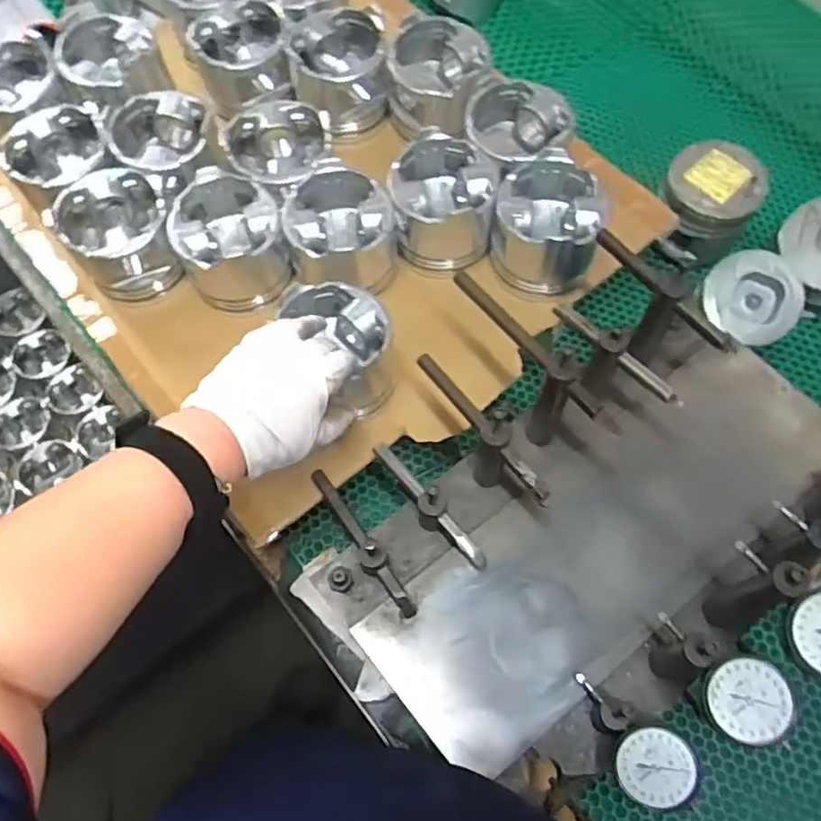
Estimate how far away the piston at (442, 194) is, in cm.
62.0
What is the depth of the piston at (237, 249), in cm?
60.3
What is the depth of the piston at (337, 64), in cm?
68.1
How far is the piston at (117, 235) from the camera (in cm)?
61.7
